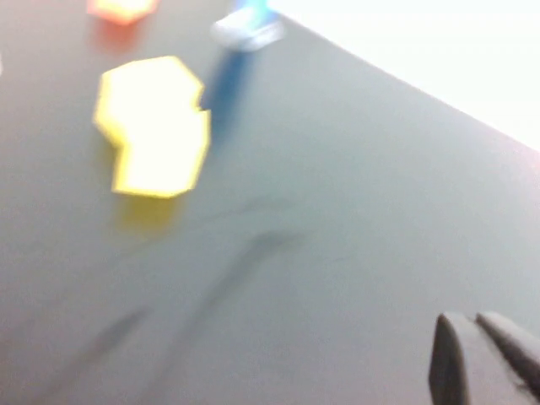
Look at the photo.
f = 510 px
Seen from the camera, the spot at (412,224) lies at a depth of 0.383 meters.
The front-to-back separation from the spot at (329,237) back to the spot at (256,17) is 0.209 meters.
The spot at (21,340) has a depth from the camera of 0.216 meters.
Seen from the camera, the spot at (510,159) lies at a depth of 0.524 meters.
